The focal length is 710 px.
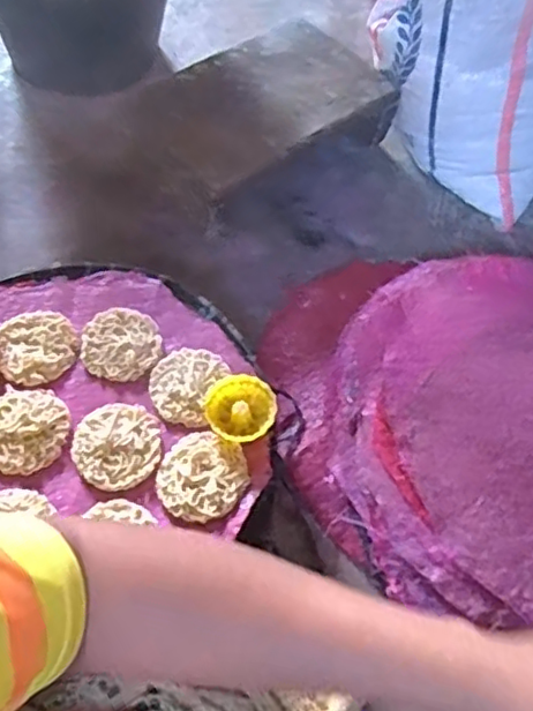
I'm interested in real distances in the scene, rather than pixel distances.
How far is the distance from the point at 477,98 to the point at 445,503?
479 mm

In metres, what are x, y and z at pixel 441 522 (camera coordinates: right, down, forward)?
(0.153, 0.145, 0.653)

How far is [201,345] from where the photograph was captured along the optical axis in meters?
0.700

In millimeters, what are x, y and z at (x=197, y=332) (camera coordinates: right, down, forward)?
(-69, -23, 705)

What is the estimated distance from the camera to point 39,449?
2.040 ft

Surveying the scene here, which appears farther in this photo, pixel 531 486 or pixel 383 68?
pixel 383 68

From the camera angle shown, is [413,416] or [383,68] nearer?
[413,416]

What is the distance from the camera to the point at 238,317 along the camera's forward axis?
801 mm

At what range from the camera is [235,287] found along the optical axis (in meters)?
0.821

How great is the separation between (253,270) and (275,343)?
0.105 meters

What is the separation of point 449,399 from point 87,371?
354 millimetres

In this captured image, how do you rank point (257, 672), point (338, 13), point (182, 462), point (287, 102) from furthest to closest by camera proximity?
point (338, 13) → point (287, 102) → point (182, 462) → point (257, 672)

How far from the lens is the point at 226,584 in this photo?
0.371m

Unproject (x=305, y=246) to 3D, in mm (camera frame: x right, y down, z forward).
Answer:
(48, -136, 873)

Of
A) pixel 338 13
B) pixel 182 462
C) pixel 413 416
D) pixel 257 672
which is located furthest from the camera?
pixel 338 13

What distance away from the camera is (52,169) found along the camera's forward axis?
0.895 meters

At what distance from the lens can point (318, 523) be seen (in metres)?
0.688

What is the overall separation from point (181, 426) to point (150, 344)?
8.9cm

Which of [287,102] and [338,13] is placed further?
[338,13]

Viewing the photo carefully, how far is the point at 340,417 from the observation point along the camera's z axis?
2.337 feet

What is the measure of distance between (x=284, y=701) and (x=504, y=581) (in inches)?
11.01

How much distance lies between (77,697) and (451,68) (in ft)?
2.416

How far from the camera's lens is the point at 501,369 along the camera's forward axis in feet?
2.440
